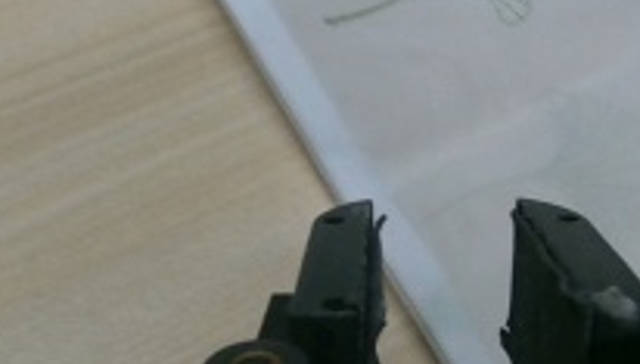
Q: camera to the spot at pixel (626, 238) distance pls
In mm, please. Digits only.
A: 150
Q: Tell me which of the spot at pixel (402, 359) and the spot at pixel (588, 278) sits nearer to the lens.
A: spot at pixel (588, 278)
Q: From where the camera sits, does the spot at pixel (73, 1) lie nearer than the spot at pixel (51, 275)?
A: nope
